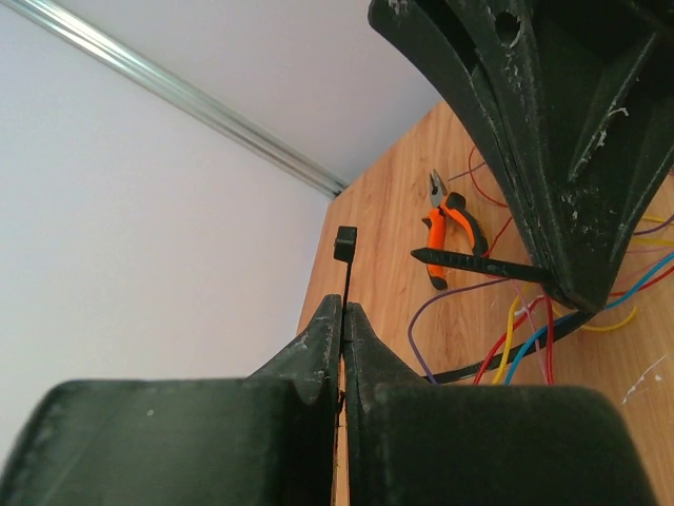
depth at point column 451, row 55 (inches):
5
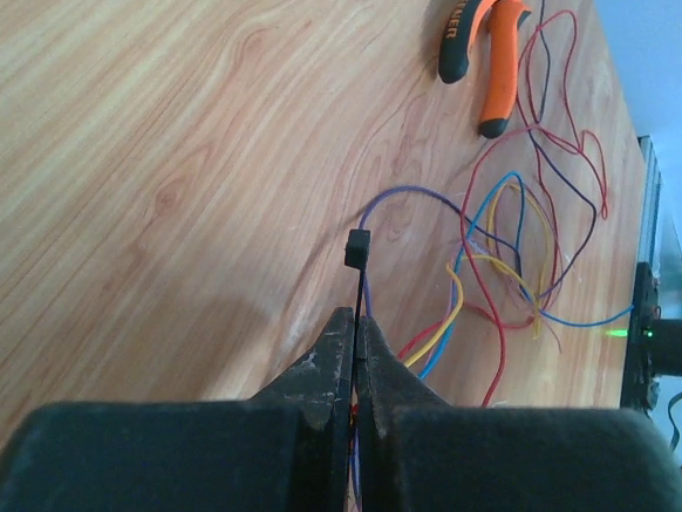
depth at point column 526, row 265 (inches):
12
